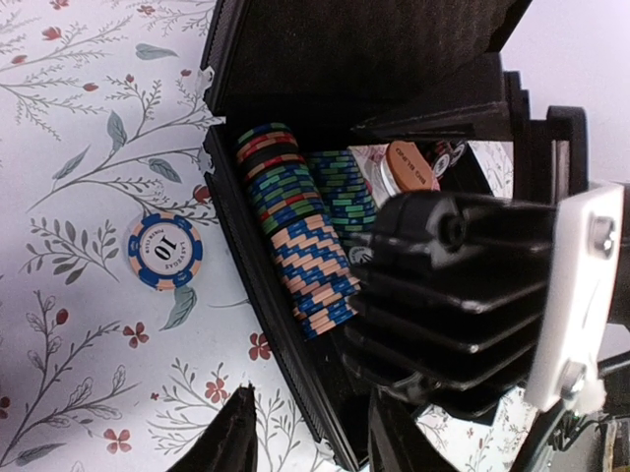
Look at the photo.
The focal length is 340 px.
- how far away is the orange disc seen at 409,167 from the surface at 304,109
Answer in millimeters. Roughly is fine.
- 95 millimetres.
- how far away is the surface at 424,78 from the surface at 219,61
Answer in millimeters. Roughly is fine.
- 202 millimetres.
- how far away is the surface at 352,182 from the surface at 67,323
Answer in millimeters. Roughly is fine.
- 175 millimetres.
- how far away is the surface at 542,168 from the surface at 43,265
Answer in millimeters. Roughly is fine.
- 215 millimetres.
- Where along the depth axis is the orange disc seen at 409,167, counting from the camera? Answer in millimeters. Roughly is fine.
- 246 millimetres.
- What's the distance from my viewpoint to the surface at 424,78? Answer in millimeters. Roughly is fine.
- 273 millimetres.
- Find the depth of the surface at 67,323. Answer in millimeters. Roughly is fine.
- 126 millimetres.
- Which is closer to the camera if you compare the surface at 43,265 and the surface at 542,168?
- The surface at 542,168.
